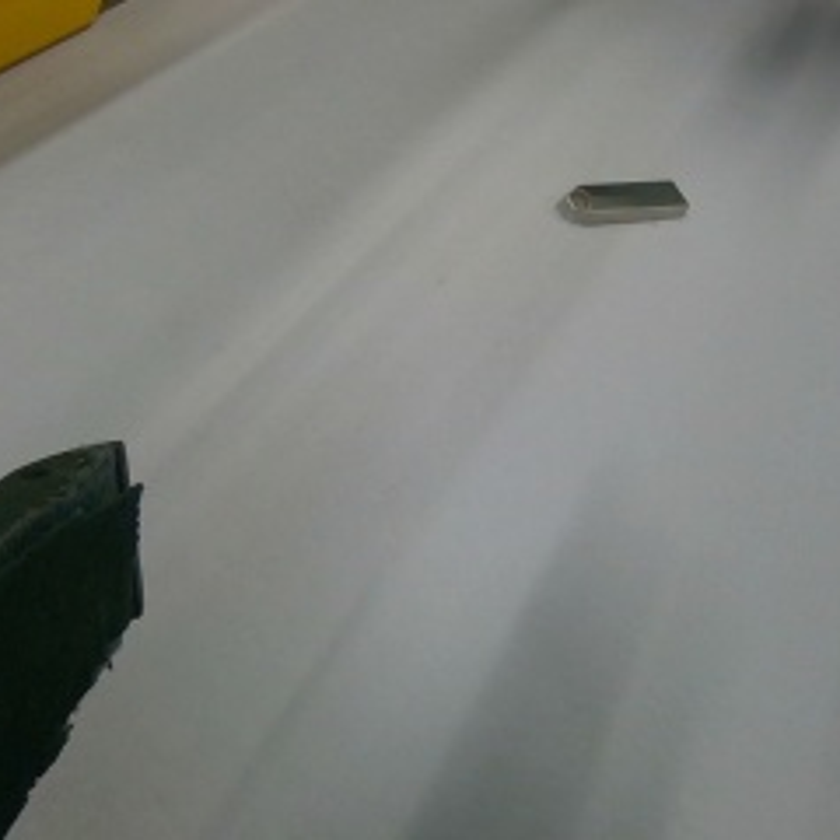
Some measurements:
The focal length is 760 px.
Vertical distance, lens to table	0.14m
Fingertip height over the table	0.05m
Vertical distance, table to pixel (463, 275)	0.00m
